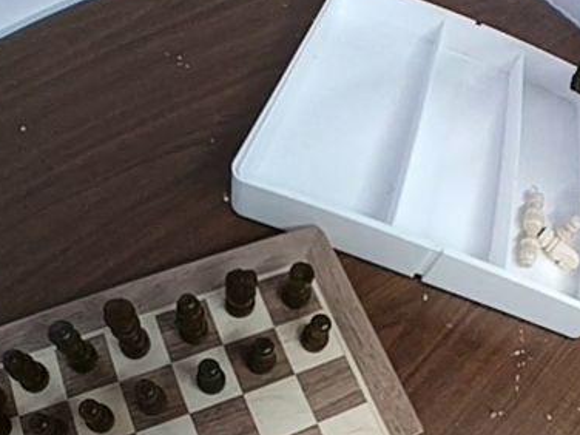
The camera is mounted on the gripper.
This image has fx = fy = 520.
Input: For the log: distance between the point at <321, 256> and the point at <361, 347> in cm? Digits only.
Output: 6.2
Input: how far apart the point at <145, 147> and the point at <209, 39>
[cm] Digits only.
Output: 13.5
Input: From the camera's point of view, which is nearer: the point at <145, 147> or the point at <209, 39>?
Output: point at <145, 147>
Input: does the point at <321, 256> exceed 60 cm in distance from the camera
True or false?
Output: false
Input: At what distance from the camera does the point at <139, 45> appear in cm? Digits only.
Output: 43.9
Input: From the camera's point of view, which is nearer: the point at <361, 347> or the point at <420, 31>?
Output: point at <361, 347>
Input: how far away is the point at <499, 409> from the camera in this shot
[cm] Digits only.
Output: 29.8
